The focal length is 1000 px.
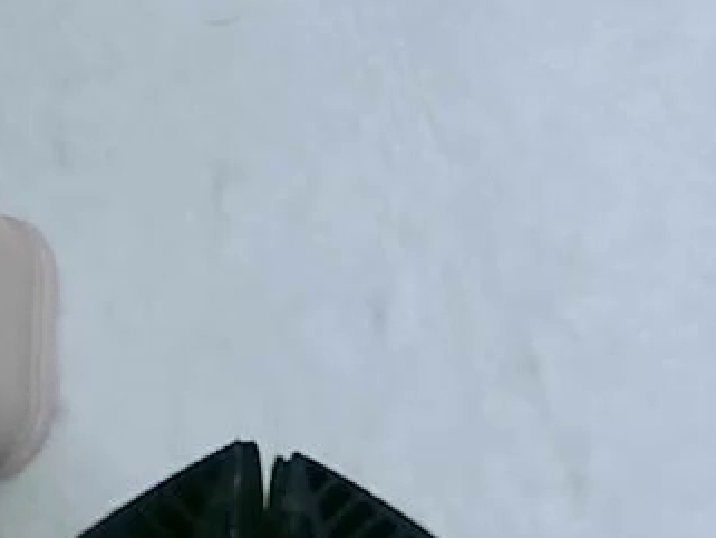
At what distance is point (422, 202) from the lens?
282 mm

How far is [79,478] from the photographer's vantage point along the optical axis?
10.45 inches

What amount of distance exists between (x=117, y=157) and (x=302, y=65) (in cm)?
6.0

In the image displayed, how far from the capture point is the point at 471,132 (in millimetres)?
287

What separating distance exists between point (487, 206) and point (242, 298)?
0.236 ft

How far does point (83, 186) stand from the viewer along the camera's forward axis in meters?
0.29

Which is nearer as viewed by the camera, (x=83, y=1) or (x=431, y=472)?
(x=431, y=472)

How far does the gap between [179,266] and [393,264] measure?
0.197 feet

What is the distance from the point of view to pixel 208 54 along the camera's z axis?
30.1cm

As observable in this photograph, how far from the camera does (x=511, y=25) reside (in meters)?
0.30

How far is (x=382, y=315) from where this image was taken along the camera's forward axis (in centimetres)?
27.3

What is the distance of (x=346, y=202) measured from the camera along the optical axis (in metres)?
0.28

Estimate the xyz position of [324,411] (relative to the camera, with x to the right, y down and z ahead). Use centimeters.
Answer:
(-0.9, 3.8, 26.6)

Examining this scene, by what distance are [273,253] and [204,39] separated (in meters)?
0.07

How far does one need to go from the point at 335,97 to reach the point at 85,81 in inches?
2.94

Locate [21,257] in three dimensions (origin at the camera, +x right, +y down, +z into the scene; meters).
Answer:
(-0.093, -0.003, 0.278)

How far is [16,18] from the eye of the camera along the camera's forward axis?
31.0 cm

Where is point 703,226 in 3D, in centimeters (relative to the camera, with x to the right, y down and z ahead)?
(9.2, -1.1, 27.4)
